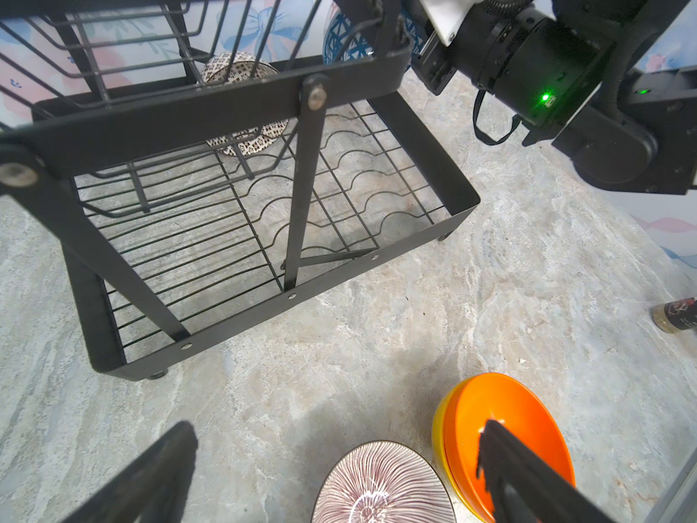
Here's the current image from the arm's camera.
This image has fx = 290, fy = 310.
The distance from the camera to the spot at (272, 285) is 33.1 centimetres.
The spot at (659, 361) is farther from the camera than the spot at (519, 427) by 13.5 centimetres.
A string stretched from the spot at (378, 229) to the spot at (272, 285) would measure 15.4 centimetres.
